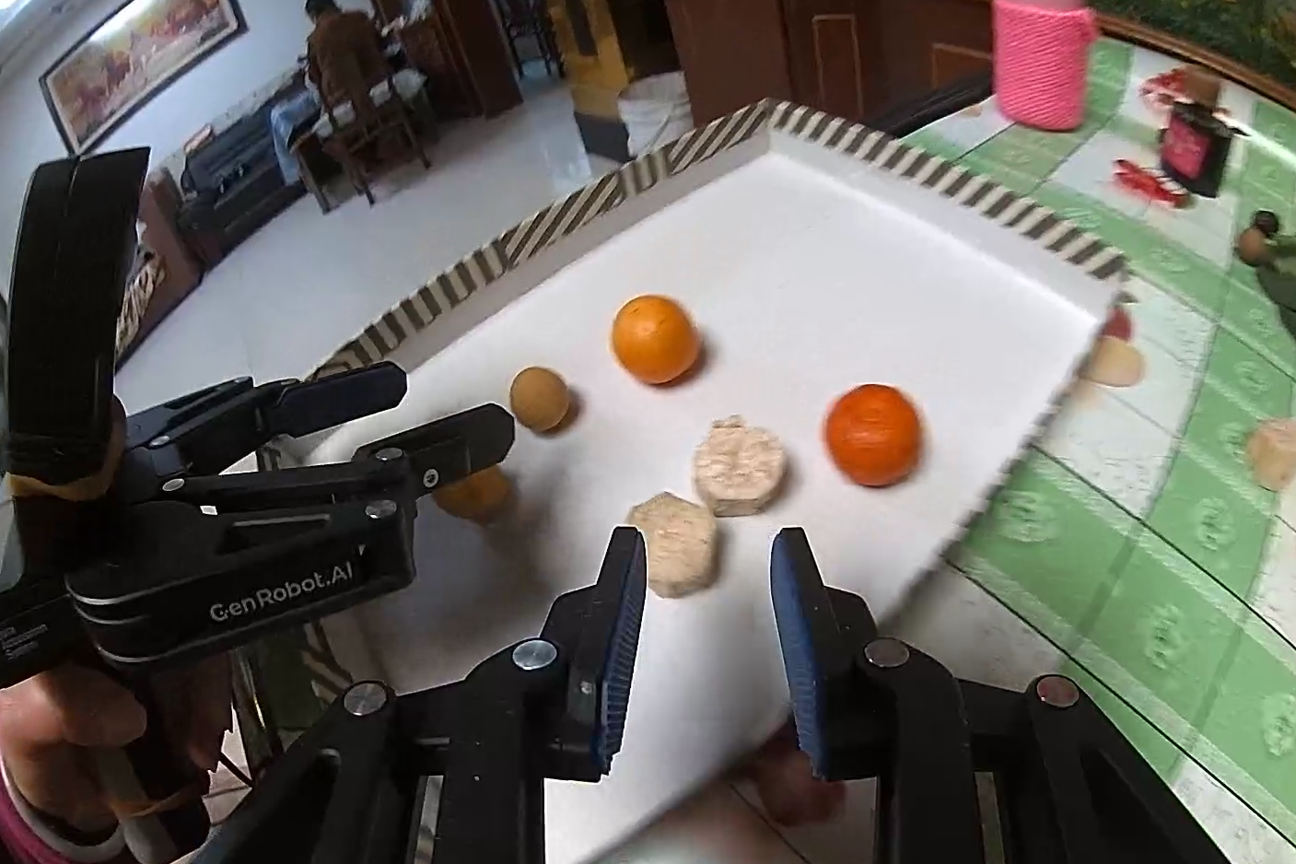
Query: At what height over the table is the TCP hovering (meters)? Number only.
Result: 0.045
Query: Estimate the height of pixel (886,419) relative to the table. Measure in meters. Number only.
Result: 0.028
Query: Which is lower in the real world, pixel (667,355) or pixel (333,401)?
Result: pixel (667,355)
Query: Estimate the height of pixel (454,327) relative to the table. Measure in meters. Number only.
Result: 0.020
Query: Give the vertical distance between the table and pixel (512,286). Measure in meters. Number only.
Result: 0.021
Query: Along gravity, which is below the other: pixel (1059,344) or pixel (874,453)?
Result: pixel (1059,344)
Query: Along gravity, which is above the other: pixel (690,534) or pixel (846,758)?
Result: pixel (846,758)
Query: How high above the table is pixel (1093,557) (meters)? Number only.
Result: 0.000
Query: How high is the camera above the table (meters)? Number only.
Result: 0.166
